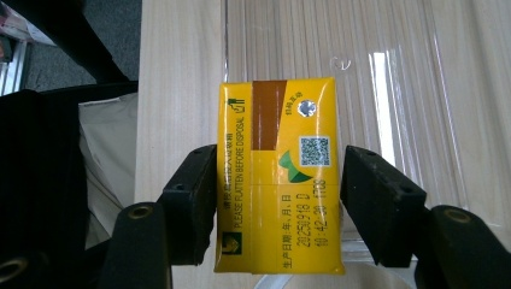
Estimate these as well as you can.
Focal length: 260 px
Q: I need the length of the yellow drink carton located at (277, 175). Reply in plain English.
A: 6.1 cm.
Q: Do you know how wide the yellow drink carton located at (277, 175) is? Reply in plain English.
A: That'd be about 3.4 cm.
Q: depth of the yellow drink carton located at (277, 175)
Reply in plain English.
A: About 8.3 cm from the camera.
